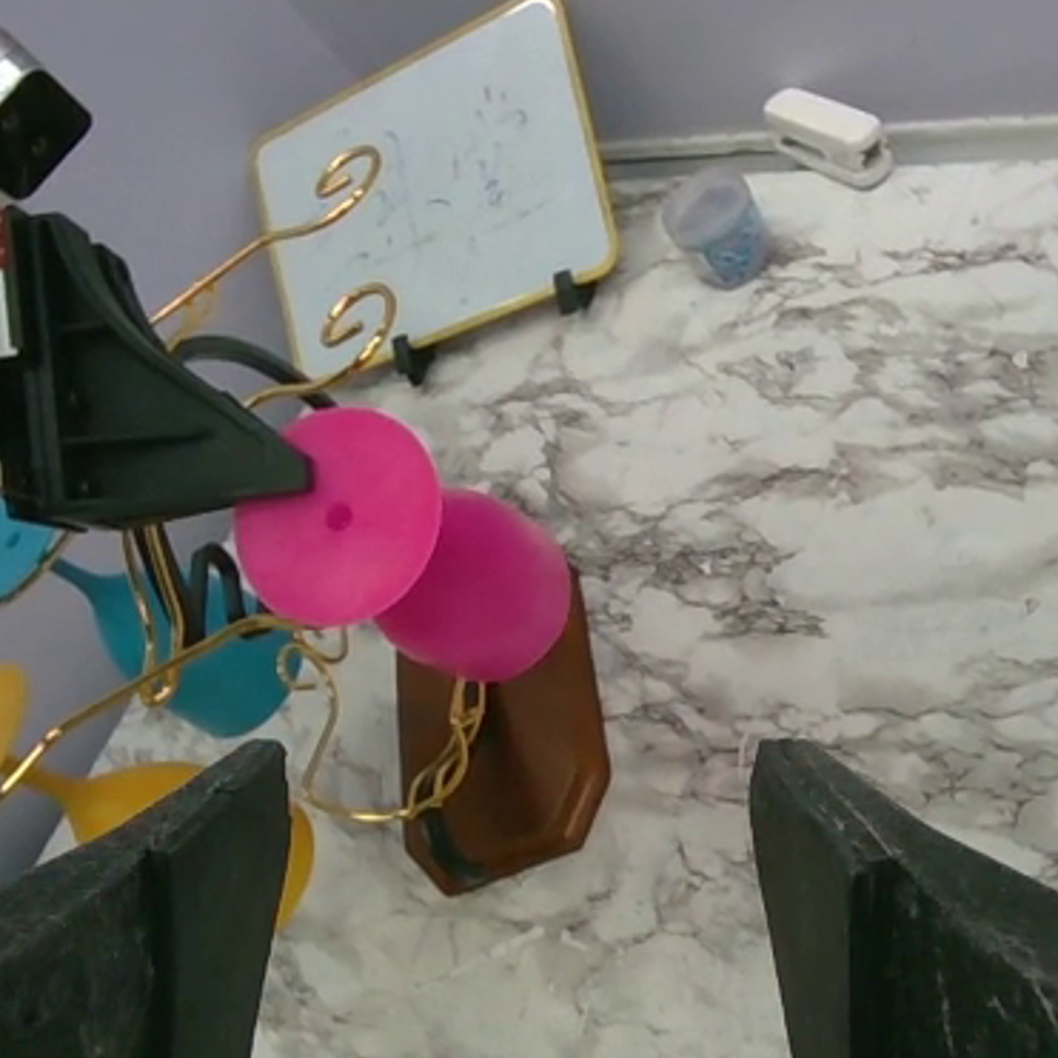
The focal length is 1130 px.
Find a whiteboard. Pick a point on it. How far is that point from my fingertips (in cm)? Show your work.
Where the fingertips would meet: pixel (521, 756), depth ≈ 14.9 cm
Whiteboard: pixel (489, 201), depth ≈ 82.7 cm
Forward = object depth - fingertip depth = 82.7 - 14.9 = 67.8 cm
Right of the fingertips ≈ -5.5 cm
Down from the fingertips ≈ -32.6 cm
Straight-line distance = √(forward² + right² + down²) = √(67.8² + (-5.5)² + (-32.6)²) = 75.4 cm
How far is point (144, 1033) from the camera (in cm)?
9.5
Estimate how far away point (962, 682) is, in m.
0.540
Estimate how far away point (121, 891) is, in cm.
9.3
